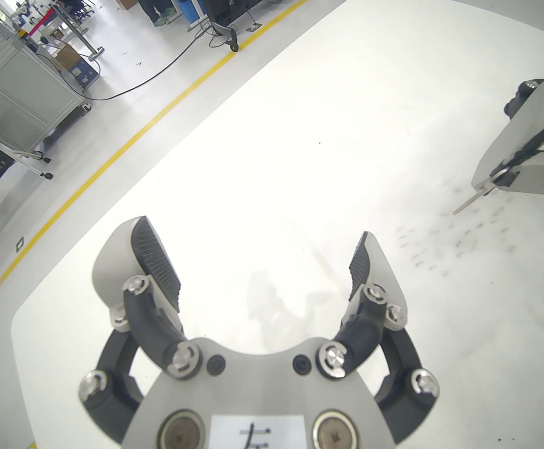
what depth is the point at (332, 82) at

It's roughly 30.0 cm from the lens.

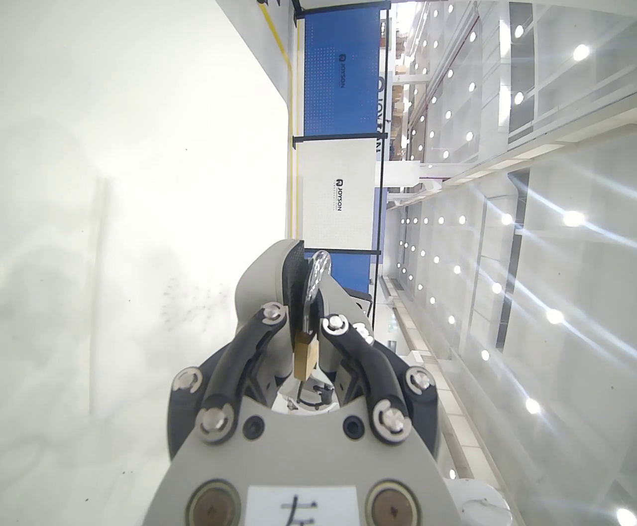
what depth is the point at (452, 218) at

It's roughly 618.3 cm from the lens.

